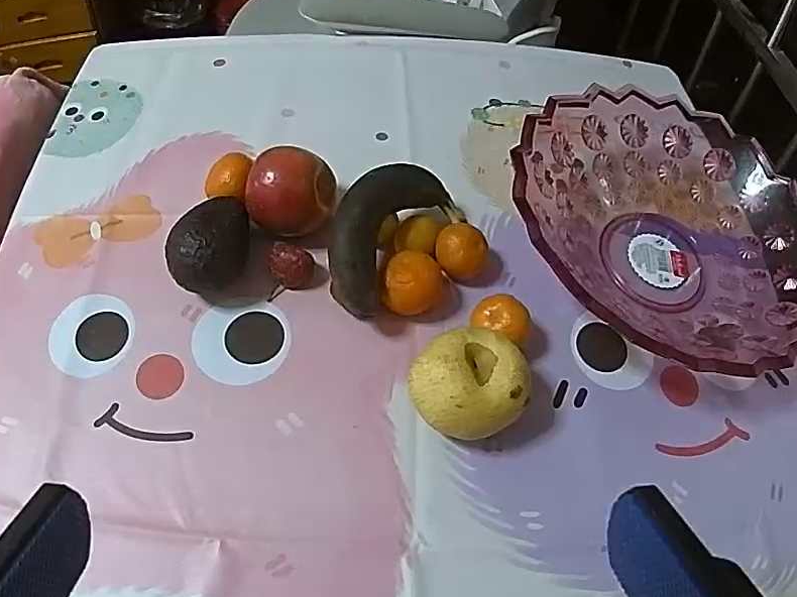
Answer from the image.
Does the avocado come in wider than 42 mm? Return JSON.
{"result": true}
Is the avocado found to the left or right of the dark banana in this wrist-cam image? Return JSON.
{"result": "left"}
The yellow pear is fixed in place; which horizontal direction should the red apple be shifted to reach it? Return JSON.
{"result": "right"}
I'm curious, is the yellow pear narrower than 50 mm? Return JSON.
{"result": false}
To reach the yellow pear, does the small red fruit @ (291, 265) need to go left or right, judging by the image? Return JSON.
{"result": "right"}
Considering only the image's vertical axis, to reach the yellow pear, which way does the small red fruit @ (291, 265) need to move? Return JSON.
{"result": "down"}
